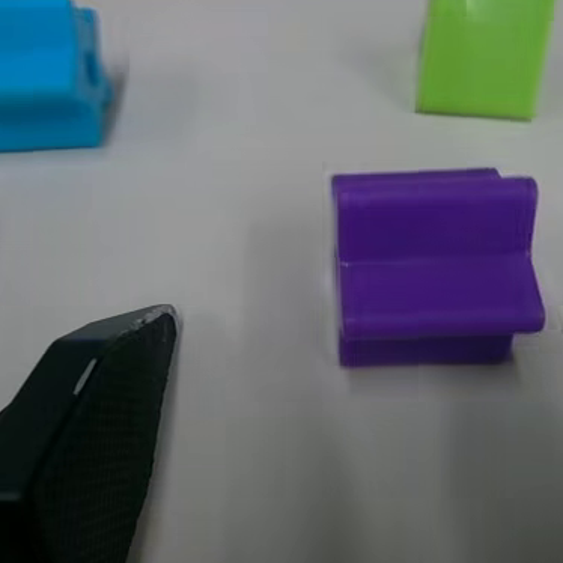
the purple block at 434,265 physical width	3.0 centimetres
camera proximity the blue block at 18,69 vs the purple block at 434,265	The purple block
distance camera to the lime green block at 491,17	12.3 centimetres
